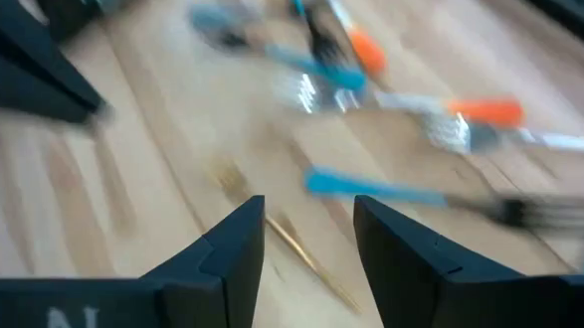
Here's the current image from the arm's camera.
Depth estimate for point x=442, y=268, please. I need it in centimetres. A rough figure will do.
6 centimetres

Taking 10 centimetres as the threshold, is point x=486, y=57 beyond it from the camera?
Yes

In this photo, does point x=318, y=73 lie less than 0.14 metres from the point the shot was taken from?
No

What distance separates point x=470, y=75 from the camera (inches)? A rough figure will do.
11 inches

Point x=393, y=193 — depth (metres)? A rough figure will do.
0.26 metres

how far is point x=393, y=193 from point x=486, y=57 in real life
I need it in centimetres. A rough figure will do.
14 centimetres

